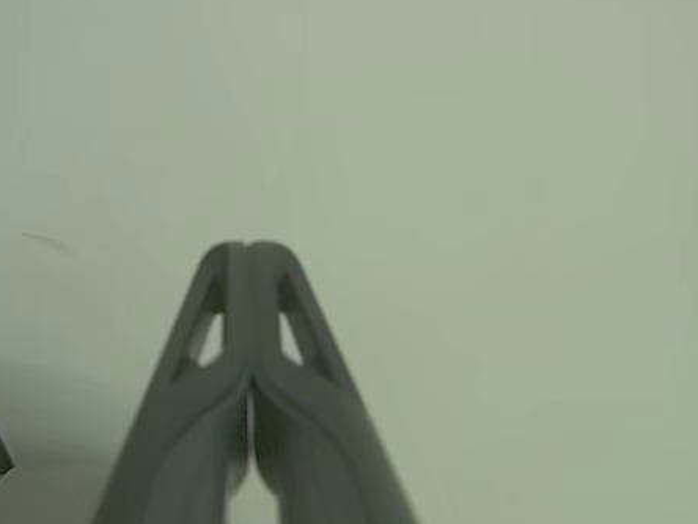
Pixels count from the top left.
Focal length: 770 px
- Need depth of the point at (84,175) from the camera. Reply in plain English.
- 603 mm or so.
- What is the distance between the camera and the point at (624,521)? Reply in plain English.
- Looks like 851 mm.
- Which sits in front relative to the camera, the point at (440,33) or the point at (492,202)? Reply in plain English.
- The closer one is the point at (440,33).
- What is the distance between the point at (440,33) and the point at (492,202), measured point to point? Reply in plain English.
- Approximately 147 mm.
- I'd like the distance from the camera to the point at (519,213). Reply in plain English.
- It's about 611 mm away.
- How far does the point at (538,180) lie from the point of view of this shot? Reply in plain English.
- Roughly 589 mm from the viewpoint.
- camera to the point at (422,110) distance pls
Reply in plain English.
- About 554 mm.
